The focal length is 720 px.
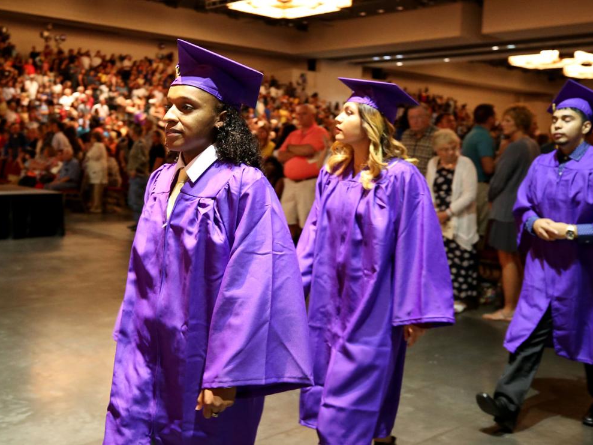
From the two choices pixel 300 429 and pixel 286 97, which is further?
pixel 286 97

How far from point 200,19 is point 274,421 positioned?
55.6 ft

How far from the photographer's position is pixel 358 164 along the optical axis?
2989 millimetres

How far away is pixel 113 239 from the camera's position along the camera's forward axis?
30.5 feet

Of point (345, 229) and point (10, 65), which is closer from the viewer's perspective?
point (345, 229)

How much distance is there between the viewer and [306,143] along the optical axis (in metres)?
6.86

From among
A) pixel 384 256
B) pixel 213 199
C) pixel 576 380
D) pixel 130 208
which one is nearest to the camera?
pixel 213 199

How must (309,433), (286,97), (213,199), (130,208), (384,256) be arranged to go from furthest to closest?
(286,97) → (130,208) → (309,433) → (384,256) → (213,199)

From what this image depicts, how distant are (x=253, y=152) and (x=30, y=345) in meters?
3.13

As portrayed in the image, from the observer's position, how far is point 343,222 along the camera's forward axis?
9.42 ft

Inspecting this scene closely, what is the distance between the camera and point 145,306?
1.97 meters

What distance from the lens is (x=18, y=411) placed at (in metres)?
3.47

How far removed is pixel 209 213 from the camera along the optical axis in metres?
1.87

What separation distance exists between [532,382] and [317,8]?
9186 millimetres

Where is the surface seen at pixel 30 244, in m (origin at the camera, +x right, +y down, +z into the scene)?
(-3.21, 0.26, 8.63)

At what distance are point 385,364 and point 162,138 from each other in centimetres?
760

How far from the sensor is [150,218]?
2008mm

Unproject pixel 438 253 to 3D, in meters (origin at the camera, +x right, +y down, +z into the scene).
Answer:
(0.56, 0.12, 2.86)

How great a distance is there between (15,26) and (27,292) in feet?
42.7

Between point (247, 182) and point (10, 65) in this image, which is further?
point (10, 65)

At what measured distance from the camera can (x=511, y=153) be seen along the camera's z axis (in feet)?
18.3

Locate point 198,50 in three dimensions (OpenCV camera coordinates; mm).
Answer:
(-257, -448, 1873)

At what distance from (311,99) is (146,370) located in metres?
19.6
